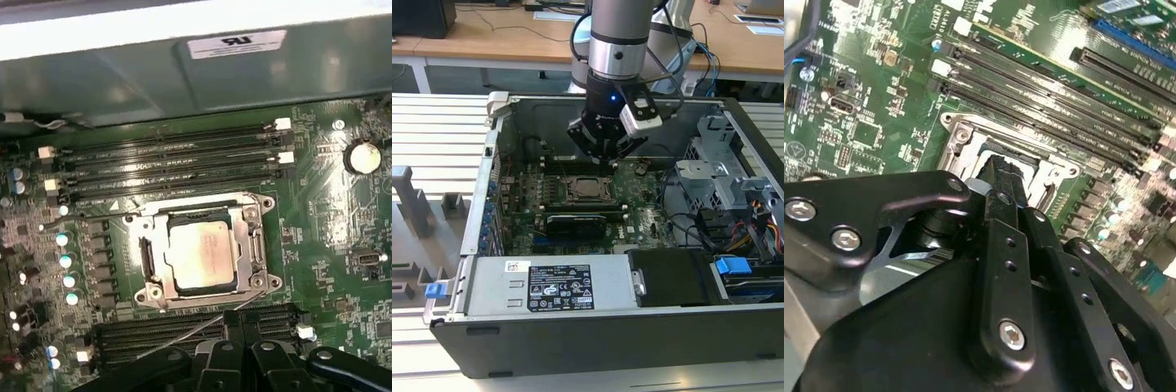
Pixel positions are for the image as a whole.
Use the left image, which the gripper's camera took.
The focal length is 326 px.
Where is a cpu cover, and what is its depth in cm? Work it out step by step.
Pixel: (250, 246)
Edge pixels: (194, 197), (205, 306)
Apparent span = √((205 − 194)² + (306 − 197)²) = 110 px
Real span ≈ 7.6 cm
Distance = focal length × real span ÷ apparent span = 326 × 7.6 ÷ 110 = 22.5 cm
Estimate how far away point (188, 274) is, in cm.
21.6
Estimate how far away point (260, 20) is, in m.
0.07
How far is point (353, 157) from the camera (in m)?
0.21
